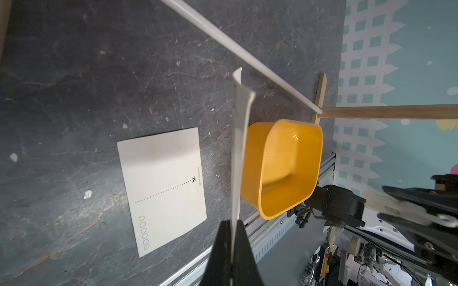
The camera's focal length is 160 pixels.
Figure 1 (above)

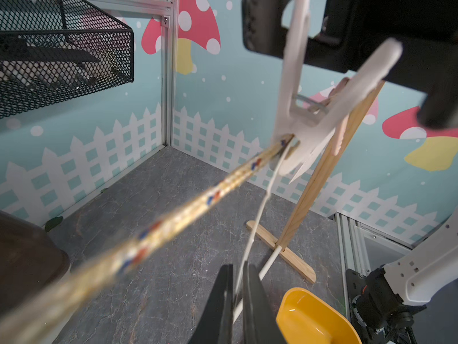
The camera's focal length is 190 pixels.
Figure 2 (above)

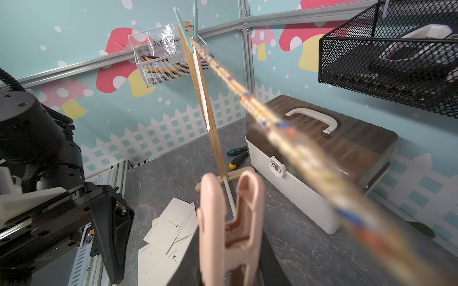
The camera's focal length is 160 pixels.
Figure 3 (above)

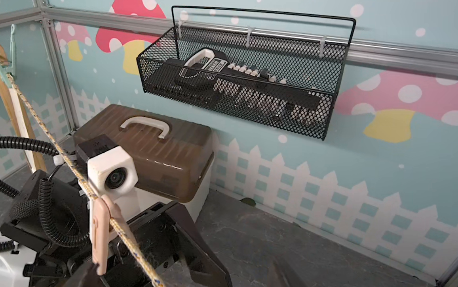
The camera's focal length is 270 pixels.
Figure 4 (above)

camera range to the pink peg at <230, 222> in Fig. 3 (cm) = 7
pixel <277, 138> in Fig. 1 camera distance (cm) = 38
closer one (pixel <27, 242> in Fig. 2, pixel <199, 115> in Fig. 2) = pixel <27, 242> in Fig. 2
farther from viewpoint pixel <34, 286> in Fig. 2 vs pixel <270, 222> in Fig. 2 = pixel <270, 222> in Fig. 2
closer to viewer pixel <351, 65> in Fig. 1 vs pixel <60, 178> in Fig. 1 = pixel <60, 178> in Fig. 1
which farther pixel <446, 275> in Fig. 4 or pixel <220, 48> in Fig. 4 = pixel <446, 275> in Fig. 4
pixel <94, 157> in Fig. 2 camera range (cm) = 54
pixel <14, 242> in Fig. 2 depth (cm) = 23
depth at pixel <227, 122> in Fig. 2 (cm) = 69
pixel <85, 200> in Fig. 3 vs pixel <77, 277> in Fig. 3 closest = pixel <85, 200> in Fig. 3
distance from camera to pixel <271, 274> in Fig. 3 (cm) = 6
